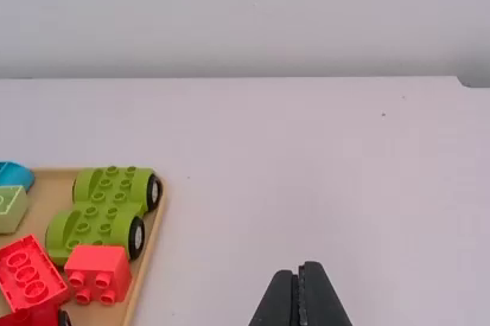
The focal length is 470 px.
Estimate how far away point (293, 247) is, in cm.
34.2
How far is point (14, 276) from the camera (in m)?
0.295
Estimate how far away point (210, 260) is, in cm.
33.2
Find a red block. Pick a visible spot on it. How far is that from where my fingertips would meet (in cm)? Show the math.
Where the fingertips would meet: pixel (298, 292), depth ~ 9.5 cm
Red block: pixel (97, 270), depth ~ 28.4 cm
Ahead = object depth - fingertip depth = 28.4 - 9.5 = 18.9 cm
Right of the fingertips ~ -12.3 cm
Down from the fingertips ~ 5.6 cm
Total distance = sqrt(ahead**2 + right**2 + down**2) = sqrt(18.9**2 + (-12.3)**2 + 5.6**2) = 23.2 cm
